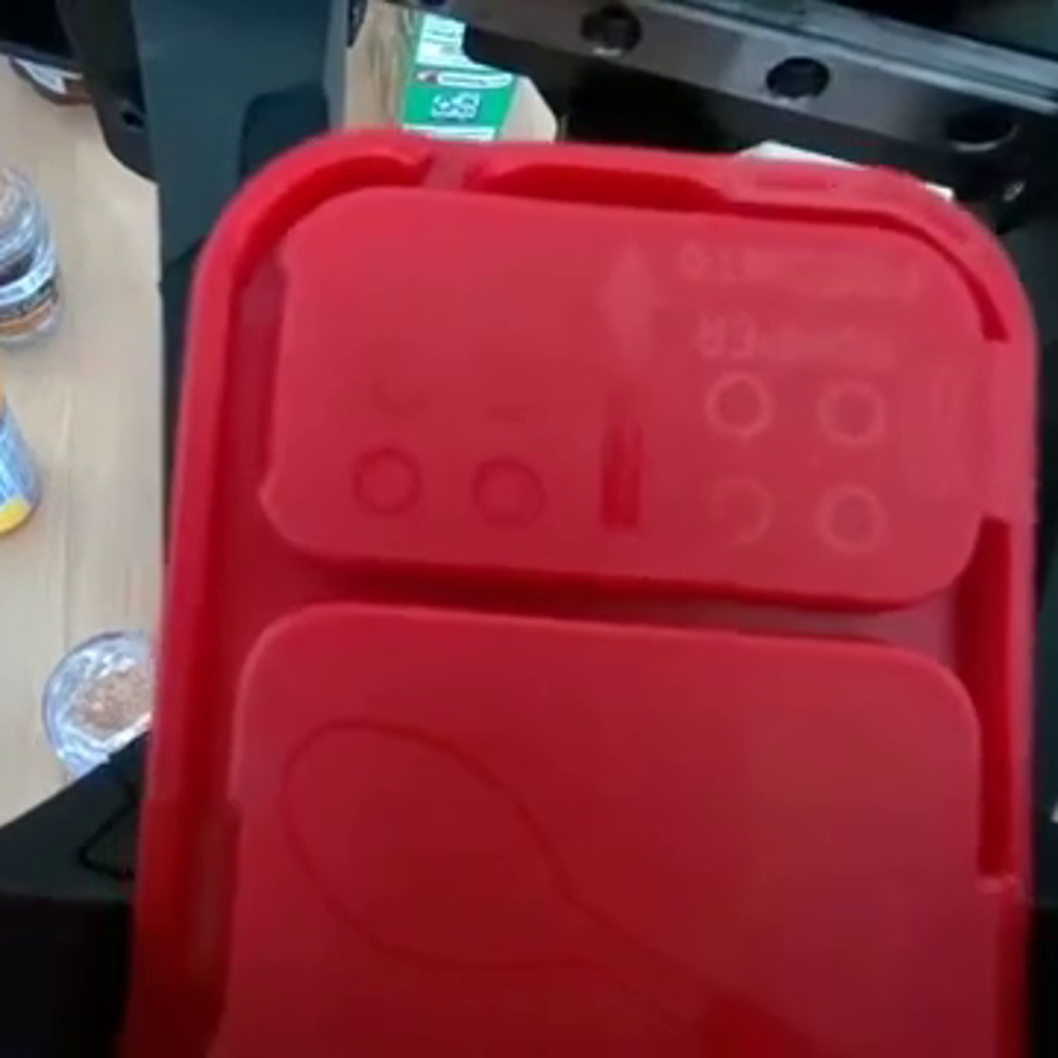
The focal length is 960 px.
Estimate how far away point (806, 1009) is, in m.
0.048
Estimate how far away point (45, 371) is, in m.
0.333
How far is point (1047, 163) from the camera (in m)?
0.100
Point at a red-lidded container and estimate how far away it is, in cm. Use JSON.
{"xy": [589, 768], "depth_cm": 4.9}
